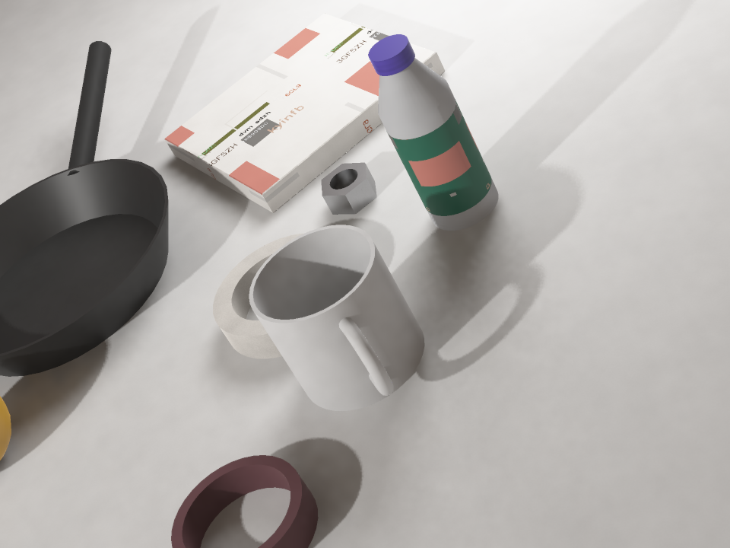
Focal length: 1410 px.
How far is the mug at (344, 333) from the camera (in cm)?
96.3
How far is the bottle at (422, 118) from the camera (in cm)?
105.6
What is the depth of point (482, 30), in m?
1.241
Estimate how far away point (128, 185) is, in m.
1.242
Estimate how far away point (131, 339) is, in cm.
111.6
